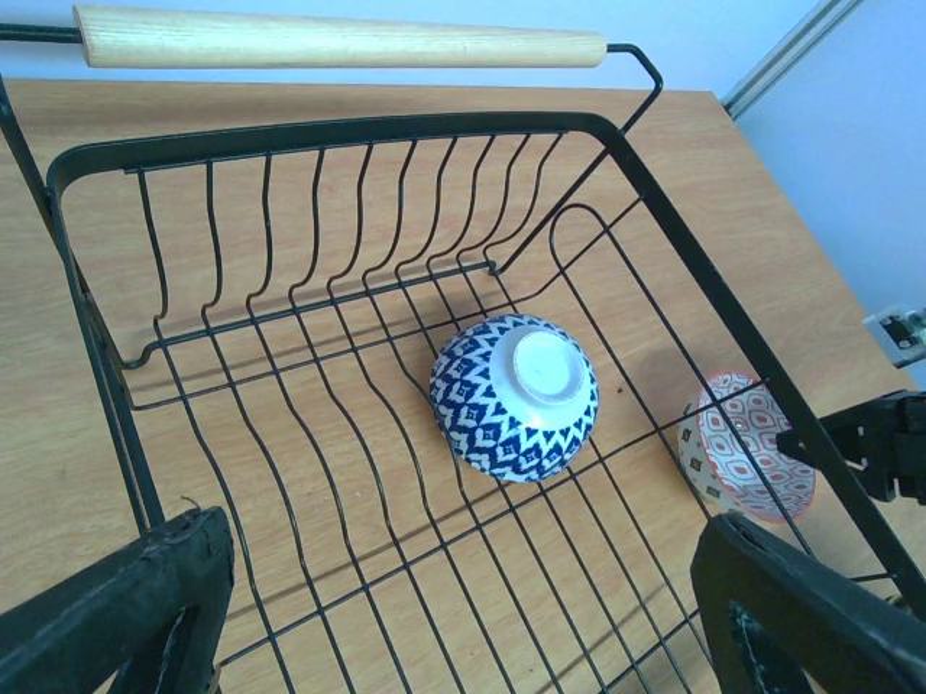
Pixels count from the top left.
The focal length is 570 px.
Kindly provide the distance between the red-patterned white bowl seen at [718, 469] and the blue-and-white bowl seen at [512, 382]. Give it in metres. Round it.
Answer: approximately 0.18 metres
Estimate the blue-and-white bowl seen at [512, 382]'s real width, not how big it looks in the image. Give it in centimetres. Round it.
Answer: approximately 10 centimetres
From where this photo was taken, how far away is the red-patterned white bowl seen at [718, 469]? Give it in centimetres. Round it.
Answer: approximately 41 centimetres
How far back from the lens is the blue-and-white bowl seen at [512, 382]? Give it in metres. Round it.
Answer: approximately 0.34 metres
